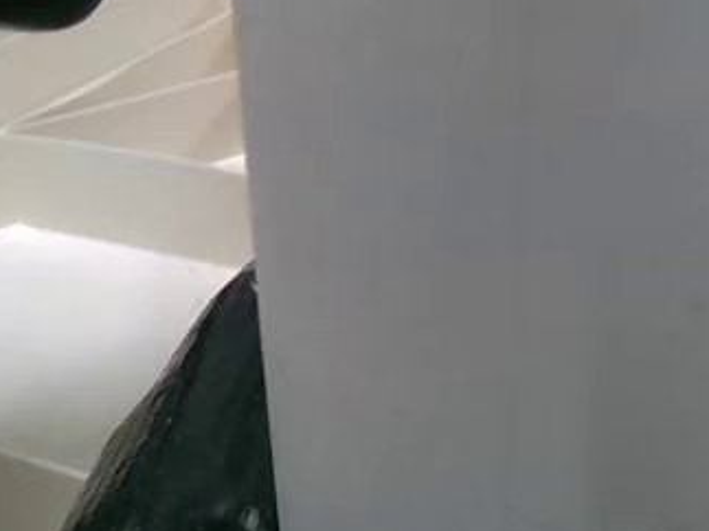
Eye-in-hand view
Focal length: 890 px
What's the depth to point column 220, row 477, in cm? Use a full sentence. The camera is separated from point column 220, row 477 by 6.2 cm.
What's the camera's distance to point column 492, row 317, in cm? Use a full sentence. The distance between the lens and point column 492, row 317 is 5.3 cm.
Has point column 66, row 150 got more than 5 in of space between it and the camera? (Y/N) Y
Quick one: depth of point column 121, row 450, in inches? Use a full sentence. From where the picture was taken, point column 121, row 450 is about 2.6 in away.
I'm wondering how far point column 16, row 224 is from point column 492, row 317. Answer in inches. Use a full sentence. The 3D distance between point column 492, row 317 and point column 16, row 224 comes to 10.8 in.
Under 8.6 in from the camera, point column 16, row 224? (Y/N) N
